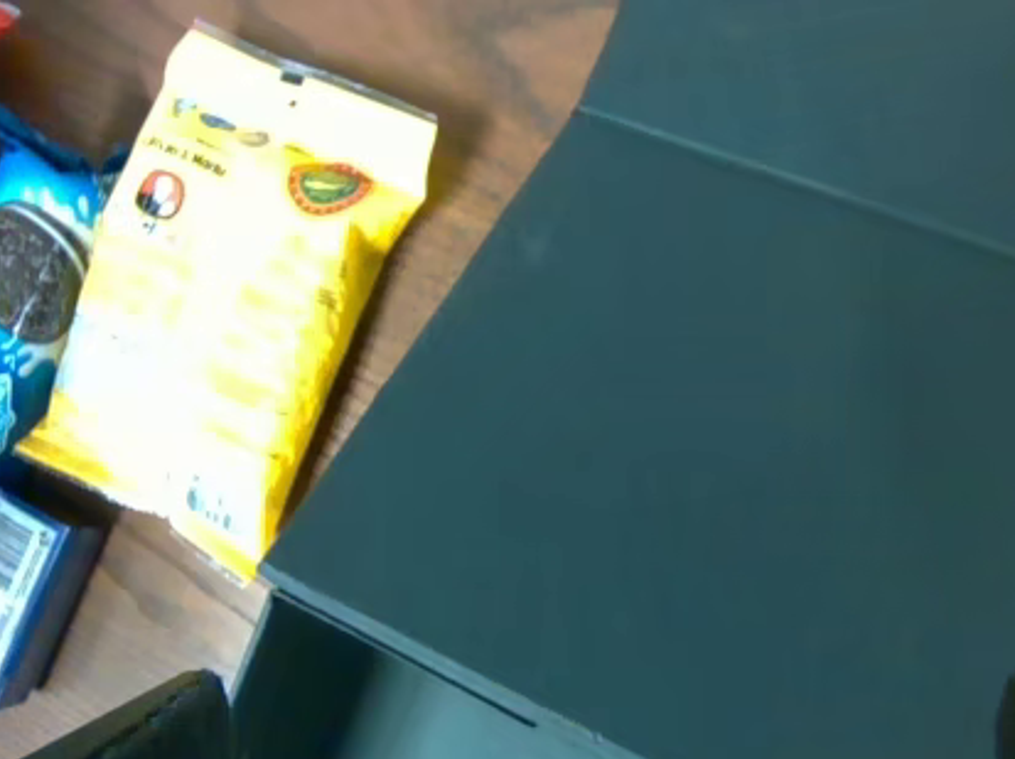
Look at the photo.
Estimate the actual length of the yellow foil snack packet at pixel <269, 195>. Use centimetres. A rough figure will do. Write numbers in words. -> Seventeen centimetres.
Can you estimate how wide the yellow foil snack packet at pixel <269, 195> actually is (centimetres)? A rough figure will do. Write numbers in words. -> Ten centimetres.
